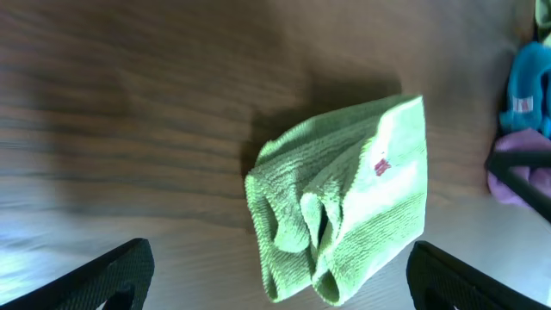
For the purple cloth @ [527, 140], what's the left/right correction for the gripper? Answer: 32.1 centimetres right or so.
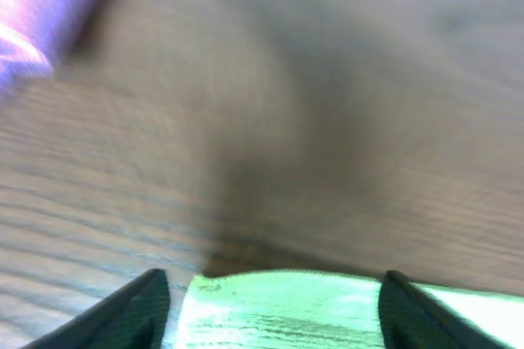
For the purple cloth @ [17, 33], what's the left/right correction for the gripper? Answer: 11.4 centimetres left or so.
